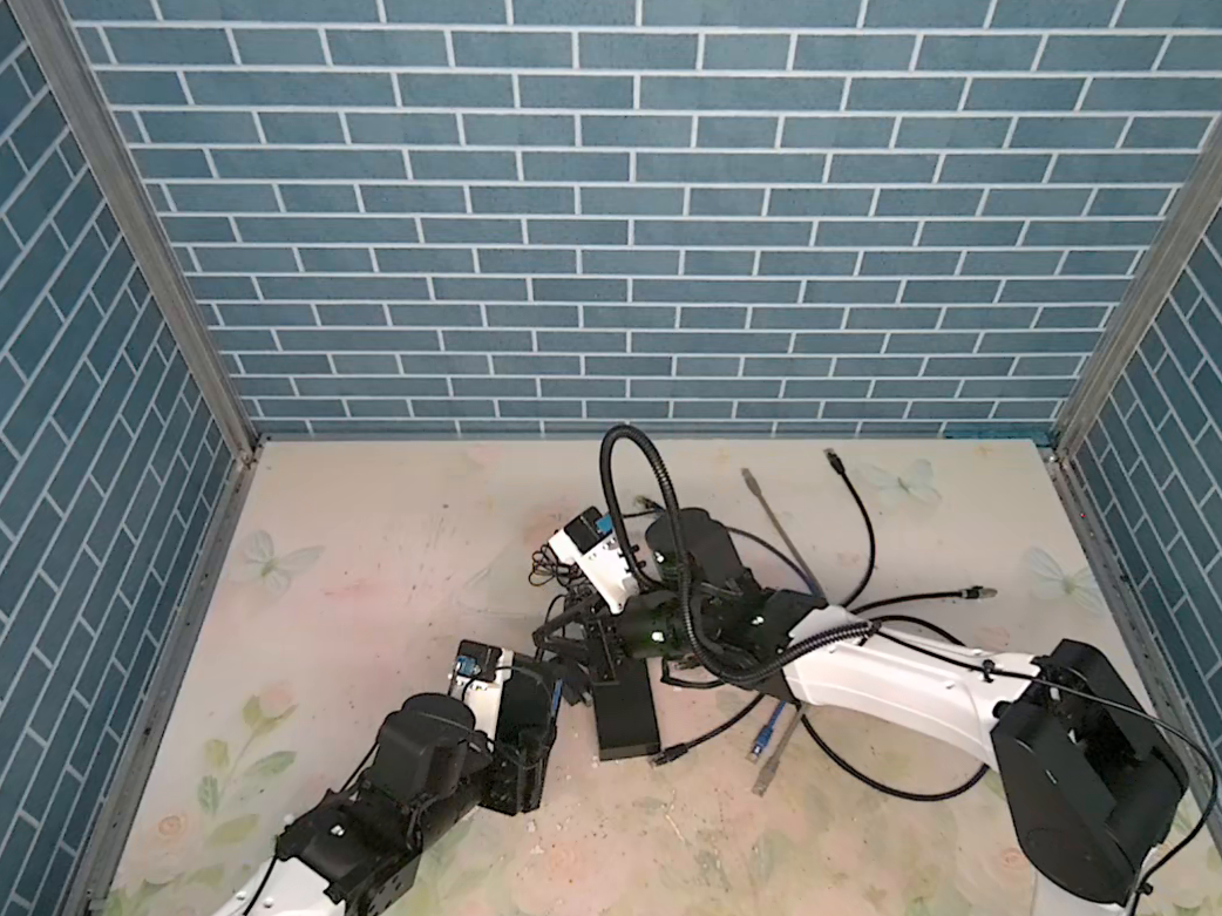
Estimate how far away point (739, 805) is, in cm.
90.2
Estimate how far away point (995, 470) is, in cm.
123.3
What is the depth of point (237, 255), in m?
1.042
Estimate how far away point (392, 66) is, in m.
0.878
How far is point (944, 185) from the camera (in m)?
0.980
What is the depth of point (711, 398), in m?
1.235
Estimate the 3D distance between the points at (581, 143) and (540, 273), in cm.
17.5
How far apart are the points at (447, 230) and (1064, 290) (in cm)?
76.9
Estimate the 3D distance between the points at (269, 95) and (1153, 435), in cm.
110.7
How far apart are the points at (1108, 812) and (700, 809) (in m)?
0.466
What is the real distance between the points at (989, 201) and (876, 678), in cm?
67.9
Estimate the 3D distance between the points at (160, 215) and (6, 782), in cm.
63.4
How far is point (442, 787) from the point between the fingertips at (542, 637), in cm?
21.2
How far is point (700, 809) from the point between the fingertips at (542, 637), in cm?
25.3
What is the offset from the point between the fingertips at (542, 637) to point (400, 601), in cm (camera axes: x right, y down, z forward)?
-19.6, -1.3, 22.8
